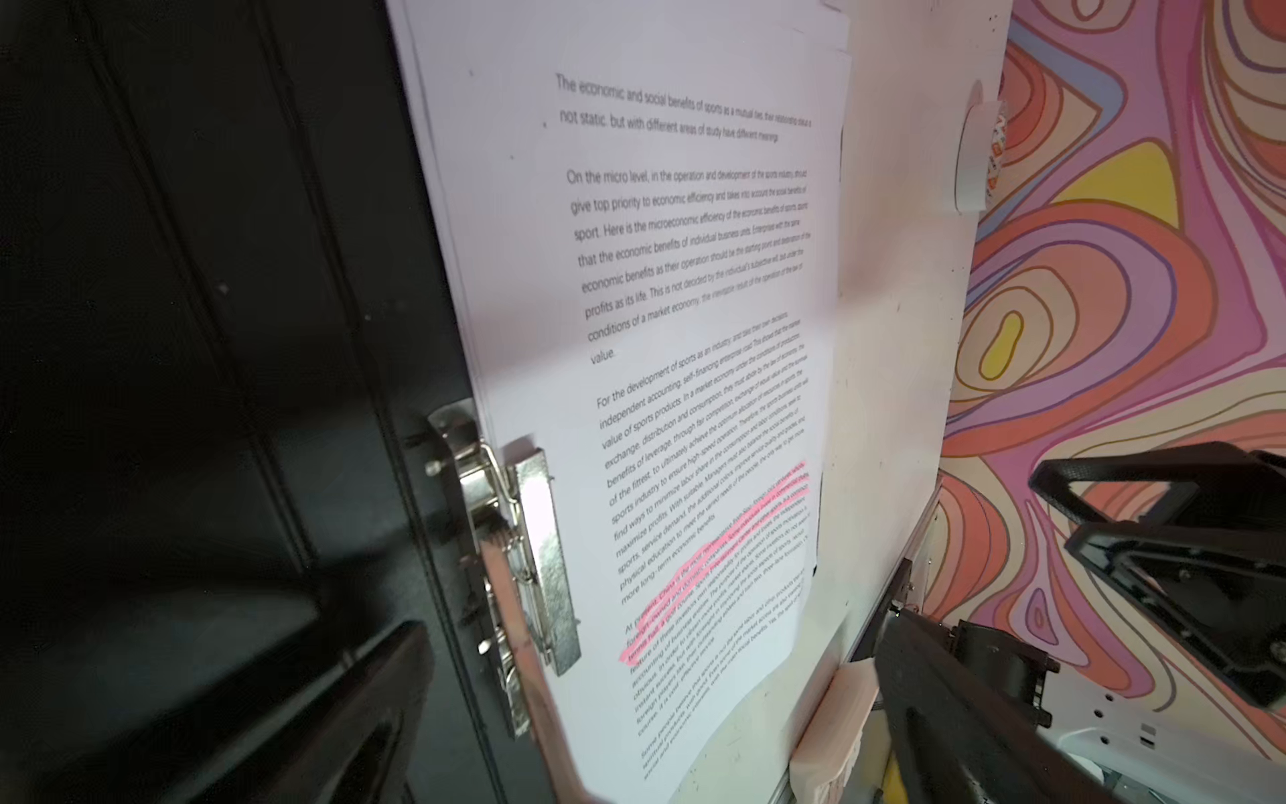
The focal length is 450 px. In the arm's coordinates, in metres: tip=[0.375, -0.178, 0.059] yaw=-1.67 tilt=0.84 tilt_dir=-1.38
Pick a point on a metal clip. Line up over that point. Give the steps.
Metal clip: at (537, 557)
Spot straight below the gripper: (526, 569)
Offset right in the image ≈ 0.004 m
Offset up in the image ≈ 0.000 m
Image right, in the arm's axes = (cos(yaw), sin(yaw)) = (cos(-1.67), sin(-1.67)) = (-0.099, -0.995)
Image up, in the arm's axes = (-sin(yaw), cos(yaw)) = (0.995, -0.099)
Move = offset right * image right + offset up * image up = 0.004 * (-0.099, -0.995) + 0.000 * (0.995, -0.099) = (0.000, -0.004) m
Goal = tip + move = (0.375, -0.178) + (0.000, -0.004) = (0.375, -0.182) m
Distance to move = sqrt(0.000^2 + (-0.004)^2) = 0.004 m
Lined up to begin with (within 0.02 m)? 0.004 < 0.02, so yes
